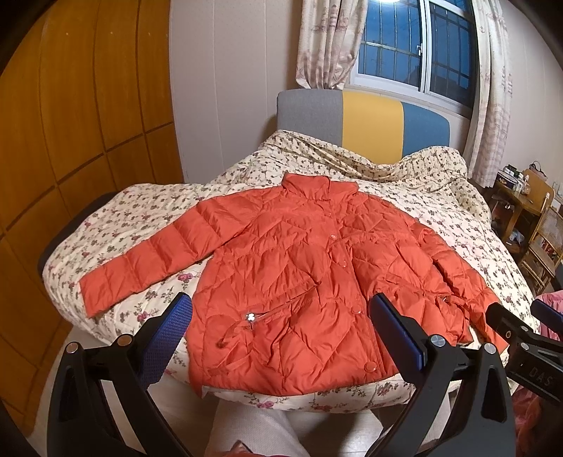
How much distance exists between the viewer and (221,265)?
0.379 meters

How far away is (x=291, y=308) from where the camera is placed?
1.015ft

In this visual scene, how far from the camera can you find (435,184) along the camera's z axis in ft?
3.493

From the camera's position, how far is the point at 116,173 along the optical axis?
1065mm

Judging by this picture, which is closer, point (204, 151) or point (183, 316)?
point (183, 316)

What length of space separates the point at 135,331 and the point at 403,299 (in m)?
0.455

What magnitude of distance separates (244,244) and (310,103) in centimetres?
107.8

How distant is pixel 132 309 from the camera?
0.329m

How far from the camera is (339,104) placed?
3.544ft

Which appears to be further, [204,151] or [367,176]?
[204,151]

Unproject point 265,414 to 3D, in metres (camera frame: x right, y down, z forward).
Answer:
(-0.028, 0.310, 0.279)

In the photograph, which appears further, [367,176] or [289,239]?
[367,176]

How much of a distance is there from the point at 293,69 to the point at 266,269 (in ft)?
4.875

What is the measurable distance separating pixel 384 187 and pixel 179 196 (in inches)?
33.69

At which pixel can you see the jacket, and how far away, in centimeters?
(299, 281), 34.7 centimeters

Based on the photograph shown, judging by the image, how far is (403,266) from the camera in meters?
0.354

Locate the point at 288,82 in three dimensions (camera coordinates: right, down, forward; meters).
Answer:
(0.047, -1.093, 1.270)

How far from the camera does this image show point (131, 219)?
598 millimetres
